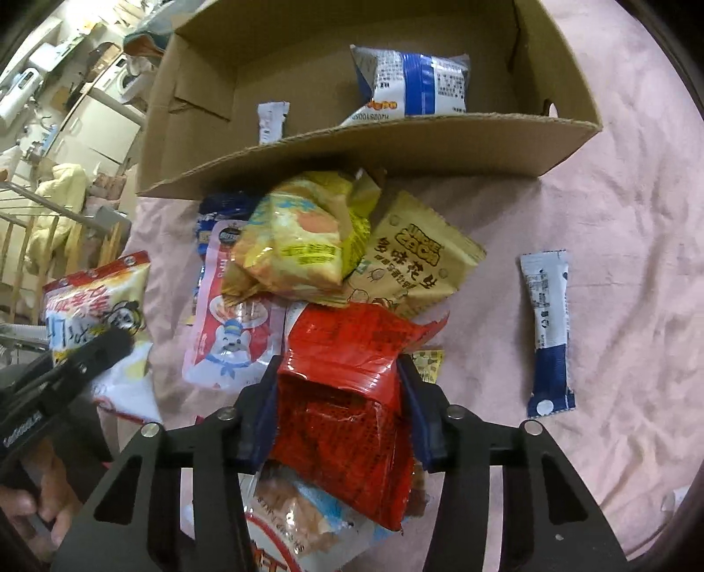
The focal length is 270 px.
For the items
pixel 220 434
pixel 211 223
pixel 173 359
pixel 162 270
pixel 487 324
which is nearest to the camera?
pixel 220 434

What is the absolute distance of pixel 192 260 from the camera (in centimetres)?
21.9

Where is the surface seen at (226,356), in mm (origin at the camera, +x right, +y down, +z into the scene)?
(-67, 37, 145)

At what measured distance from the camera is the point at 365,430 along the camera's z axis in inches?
3.59

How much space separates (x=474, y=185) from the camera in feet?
0.489

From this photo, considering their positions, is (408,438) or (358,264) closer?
(408,438)

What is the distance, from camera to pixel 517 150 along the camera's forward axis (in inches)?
3.90

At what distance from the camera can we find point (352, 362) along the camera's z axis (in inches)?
3.98

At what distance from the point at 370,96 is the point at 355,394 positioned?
0.175 m

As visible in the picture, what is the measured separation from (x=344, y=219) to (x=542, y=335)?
116 millimetres

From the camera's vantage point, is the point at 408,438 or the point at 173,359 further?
the point at 173,359

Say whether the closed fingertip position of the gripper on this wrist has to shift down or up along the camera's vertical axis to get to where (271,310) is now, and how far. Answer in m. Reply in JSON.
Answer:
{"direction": "up", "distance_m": 0.026}

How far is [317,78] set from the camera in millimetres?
188

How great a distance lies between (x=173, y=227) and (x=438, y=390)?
27.7 centimetres

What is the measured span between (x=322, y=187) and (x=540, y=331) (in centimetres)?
13.2

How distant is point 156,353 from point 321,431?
0.220 metres

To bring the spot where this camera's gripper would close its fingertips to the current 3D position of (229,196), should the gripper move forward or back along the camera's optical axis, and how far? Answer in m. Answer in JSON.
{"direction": "forward", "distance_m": 0.036}

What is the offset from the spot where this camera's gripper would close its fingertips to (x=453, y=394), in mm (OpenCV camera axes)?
(60, 19, 2)

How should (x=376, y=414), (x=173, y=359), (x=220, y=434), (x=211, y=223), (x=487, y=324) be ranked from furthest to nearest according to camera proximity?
(x=173, y=359), (x=211, y=223), (x=487, y=324), (x=376, y=414), (x=220, y=434)

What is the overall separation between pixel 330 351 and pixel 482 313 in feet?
0.290

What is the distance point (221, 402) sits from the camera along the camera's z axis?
0.591 feet

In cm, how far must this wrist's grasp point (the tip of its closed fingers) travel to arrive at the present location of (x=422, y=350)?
4.6

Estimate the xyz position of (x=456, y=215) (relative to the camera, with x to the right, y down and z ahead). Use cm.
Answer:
(7.1, -4.7, 15.1)

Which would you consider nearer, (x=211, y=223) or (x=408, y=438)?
(x=408, y=438)

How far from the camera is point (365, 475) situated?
87 mm

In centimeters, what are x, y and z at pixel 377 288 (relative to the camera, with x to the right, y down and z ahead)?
(1.9, -0.2, 13.8)

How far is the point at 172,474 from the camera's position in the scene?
58mm
